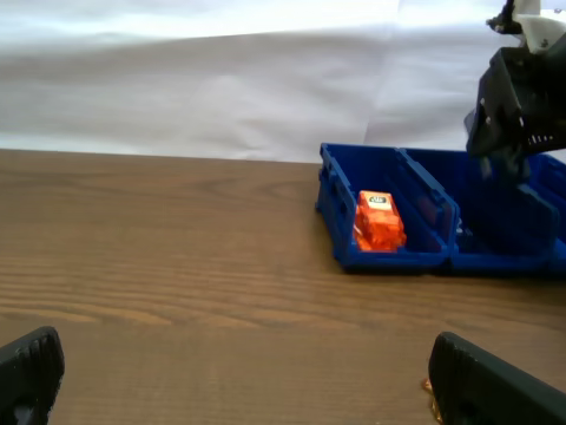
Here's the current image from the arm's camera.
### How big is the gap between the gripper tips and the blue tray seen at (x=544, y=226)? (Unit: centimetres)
Around 40.6 cm, I'd say.

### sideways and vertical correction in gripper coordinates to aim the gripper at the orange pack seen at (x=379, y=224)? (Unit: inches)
Move the gripper 5.0 in right and 4.4 in down.

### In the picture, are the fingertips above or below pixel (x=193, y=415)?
The fingertips appear above pixel (x=193, y=415) in the picture.

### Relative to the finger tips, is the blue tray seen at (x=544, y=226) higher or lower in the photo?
In the photo, the blue tray seen at (x=544, y=226) appears higher than the finger tips.

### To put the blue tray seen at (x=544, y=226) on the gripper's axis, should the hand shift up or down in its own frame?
In the end effector's frame, the vertical direction toward the blue tray seen at (x=544, y=226) is down.

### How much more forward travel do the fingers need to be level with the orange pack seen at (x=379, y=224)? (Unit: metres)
Roughly 0.285 m.

